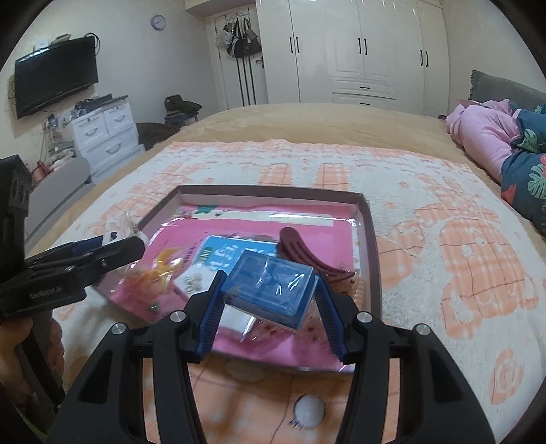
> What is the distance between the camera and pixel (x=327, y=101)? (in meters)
2.167 meters.
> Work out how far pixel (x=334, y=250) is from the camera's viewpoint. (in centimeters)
24.4 centimeters.
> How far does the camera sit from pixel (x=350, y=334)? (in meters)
0.066 meters.
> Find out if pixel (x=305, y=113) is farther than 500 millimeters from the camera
Yes.
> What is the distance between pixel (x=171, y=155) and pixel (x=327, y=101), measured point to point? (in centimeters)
225.3 centimeters.
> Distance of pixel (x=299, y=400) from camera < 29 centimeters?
Yes.
